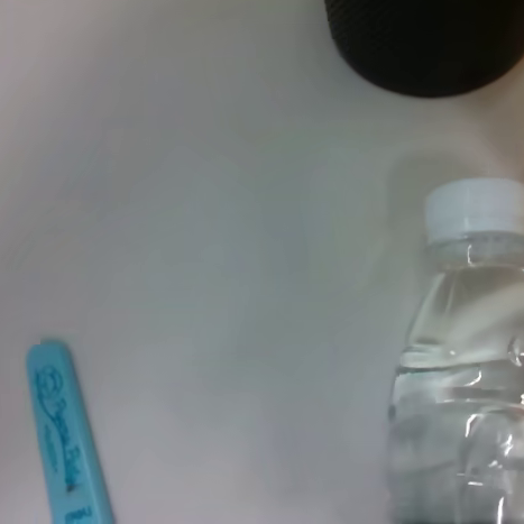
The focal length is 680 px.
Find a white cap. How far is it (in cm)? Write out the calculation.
Pixel: (500, 214)
Edge pixels: (476, 178), (480, 231)
Size in pixels = sqrt((480 - 476)^2 + (231 - 178)^2) = 53 px
True size: about 1.6 cm
Depth = focal length * true size / size in pixels = 680 * 1.6 / 53 = 20.5 cm
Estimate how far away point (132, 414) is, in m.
0.23
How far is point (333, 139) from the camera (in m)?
0.25
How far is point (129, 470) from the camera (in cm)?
22.6
